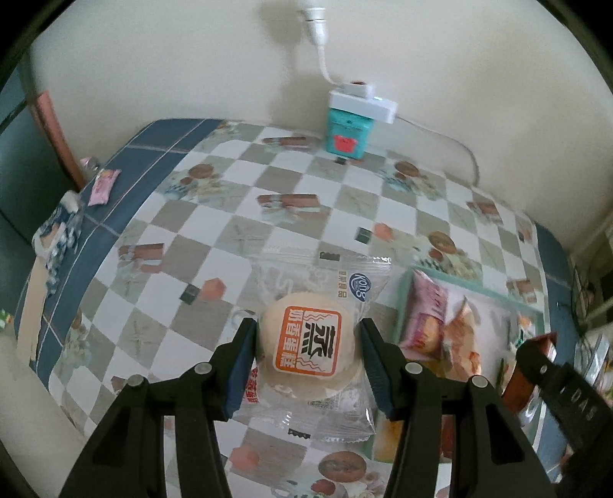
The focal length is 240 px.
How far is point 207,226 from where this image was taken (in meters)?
0.32

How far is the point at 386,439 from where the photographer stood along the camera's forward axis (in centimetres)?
17.5

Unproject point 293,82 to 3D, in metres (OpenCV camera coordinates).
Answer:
(-0.025, -0.361, 0.369)

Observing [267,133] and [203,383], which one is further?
[267,133]

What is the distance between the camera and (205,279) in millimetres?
279

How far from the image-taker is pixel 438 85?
27.7 centimetres

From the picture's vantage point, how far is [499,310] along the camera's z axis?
0.890 ft

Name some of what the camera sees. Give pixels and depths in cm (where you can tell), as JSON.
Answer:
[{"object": "orange square label", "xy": [308, 340], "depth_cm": 9.3}, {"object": "pink wrapped snack", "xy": [103, 186]}]

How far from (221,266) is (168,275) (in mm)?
77

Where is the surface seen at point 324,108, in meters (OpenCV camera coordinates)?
(0.038, -0.313, 0.402)

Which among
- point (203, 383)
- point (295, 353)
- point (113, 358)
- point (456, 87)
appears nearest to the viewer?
point (203, 383)

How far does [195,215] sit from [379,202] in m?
0.29

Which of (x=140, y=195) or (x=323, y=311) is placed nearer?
(x=323, y=311)

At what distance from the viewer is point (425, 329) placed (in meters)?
0.22

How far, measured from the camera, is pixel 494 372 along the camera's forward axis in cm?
22.5

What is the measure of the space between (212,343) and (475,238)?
43.8cm

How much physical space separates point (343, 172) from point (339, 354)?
36.2 cm

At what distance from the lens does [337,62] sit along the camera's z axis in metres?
0.31
